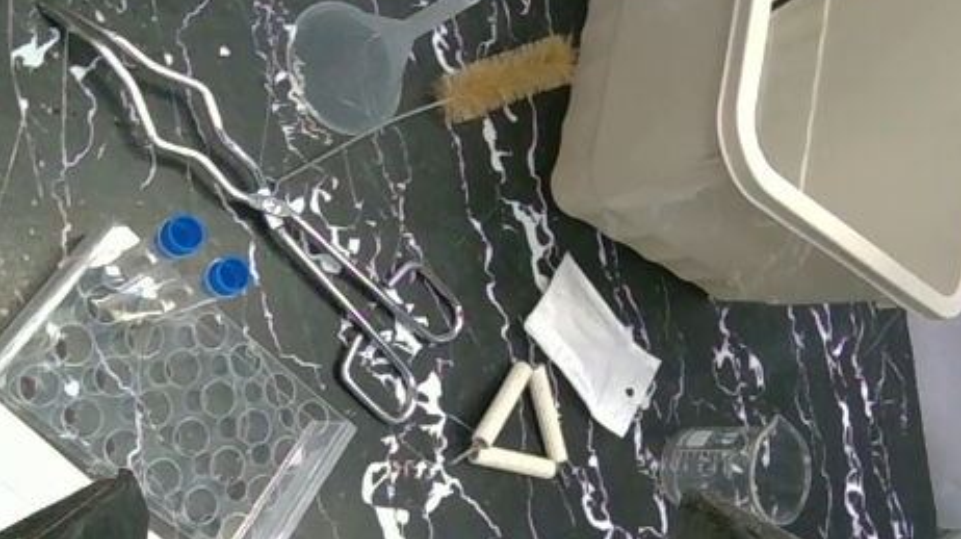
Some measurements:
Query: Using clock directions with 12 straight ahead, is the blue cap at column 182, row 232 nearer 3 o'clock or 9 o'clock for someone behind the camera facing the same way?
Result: 9 o'clock
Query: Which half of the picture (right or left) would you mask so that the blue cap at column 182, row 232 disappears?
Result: left
